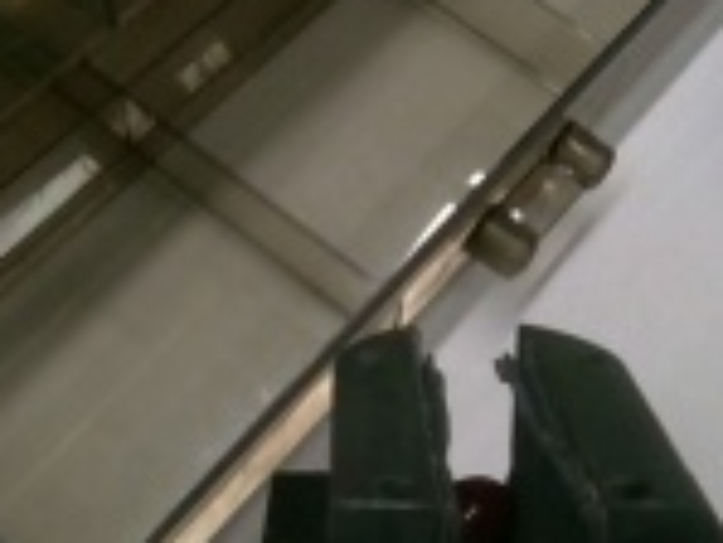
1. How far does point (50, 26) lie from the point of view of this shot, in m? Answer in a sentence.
Its depth is about 0.168 m.
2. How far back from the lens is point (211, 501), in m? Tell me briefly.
Roughly 0.153 m.
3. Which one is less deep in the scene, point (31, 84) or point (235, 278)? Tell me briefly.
Point (31, 84), it seems.
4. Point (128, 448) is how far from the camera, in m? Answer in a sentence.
It's roughly 0.181 m from the lens.
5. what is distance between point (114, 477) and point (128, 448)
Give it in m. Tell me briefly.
Roughly 0.006 m.
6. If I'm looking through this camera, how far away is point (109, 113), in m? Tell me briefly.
0.195 m.
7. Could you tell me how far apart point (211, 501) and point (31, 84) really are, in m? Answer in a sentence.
They're about 0.073 m apart.
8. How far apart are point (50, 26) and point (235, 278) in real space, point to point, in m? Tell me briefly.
Looks like 0.056 m.
